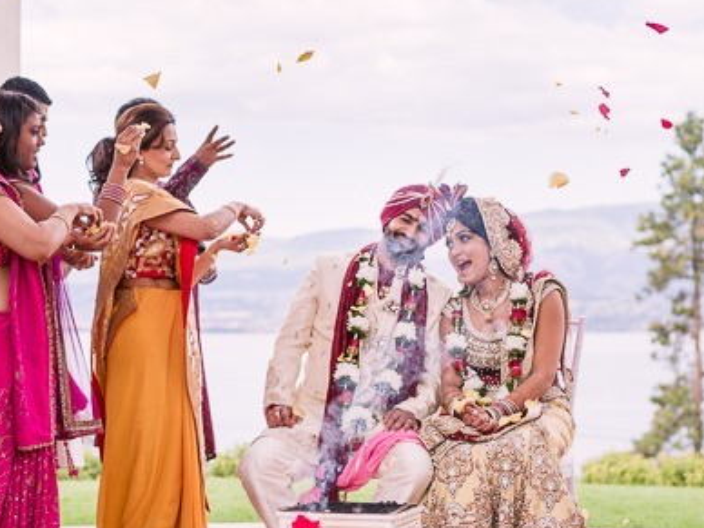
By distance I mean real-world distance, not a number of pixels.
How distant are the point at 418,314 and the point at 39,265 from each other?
5.38ft

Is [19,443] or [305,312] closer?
[19,443]

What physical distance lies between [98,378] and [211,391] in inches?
21.3

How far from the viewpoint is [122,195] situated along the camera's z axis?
551cm

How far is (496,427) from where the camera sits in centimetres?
528

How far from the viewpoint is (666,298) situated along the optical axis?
15768 mm

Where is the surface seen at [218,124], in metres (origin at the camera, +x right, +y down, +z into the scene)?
(-0.58, -0.61, 5.74)

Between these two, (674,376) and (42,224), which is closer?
(42,224)

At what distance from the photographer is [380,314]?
5677mm

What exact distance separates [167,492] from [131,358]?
0.59 metres

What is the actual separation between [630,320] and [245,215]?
11.1 meters

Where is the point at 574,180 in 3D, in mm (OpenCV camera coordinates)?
(876, -329, 5237)

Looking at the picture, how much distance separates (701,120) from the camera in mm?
15175

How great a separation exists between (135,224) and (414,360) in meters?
1.33

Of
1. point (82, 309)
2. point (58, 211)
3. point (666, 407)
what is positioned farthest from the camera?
point (666, 407)

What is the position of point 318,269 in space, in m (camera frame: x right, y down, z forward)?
(-0.16, 0.03, 6.24)

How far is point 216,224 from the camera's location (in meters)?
5.61

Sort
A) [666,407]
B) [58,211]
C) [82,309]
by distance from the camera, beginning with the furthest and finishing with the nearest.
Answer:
[666,407] > [82,309] > [58,211]

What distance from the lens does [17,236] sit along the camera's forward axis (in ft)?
15.6

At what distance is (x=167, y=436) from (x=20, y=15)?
250 cm

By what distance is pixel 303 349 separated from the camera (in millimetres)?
6147

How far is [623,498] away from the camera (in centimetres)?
1028

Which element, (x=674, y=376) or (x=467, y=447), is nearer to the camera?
(x=467, y=447)
